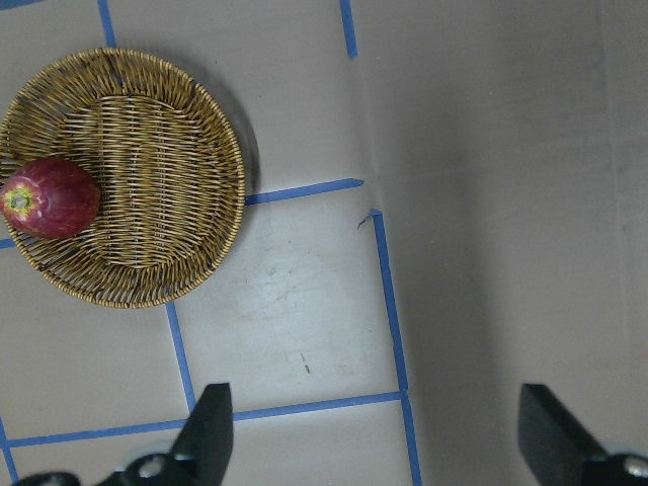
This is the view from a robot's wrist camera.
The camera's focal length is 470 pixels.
Determine whether the point at (176,26) is positioned at a distance of less than 0.3m from the camera.
(A) No (B) Yes
(A)
how far away is the point at (634,324) from the camera in this shot
(A) 0.48m (B) 0.81m
(A)
Say the depth of the point at (587,185).
(A) 0.47m (B) 0.26m
(A)
The point at (362,470) is less than 0.4m from camera, true?
(A) Yes (B) No
(B)
